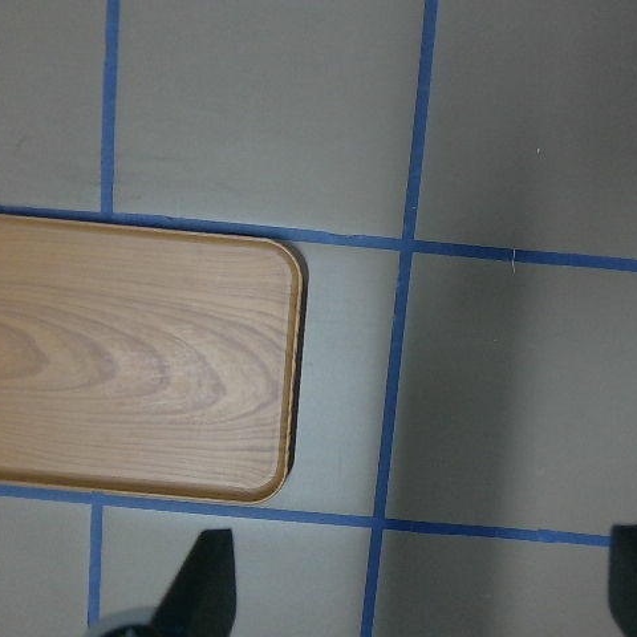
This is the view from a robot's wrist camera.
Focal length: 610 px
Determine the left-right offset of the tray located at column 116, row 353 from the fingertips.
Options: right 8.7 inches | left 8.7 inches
left 8.7 inches
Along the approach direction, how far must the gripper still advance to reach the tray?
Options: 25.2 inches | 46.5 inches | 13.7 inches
13.7 inches
